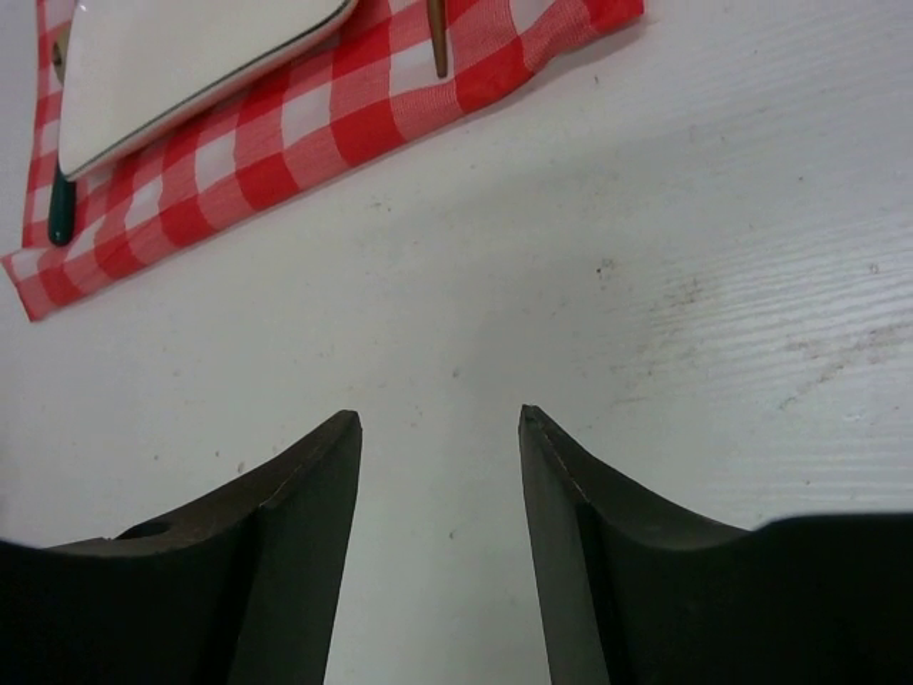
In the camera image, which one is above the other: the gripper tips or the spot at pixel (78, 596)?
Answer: The gripper tips.
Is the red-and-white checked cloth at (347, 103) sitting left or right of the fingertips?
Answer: Left.
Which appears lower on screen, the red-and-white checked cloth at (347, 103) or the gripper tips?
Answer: The gripper tips.
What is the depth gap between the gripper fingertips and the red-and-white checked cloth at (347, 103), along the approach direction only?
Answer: 17.6 cm.
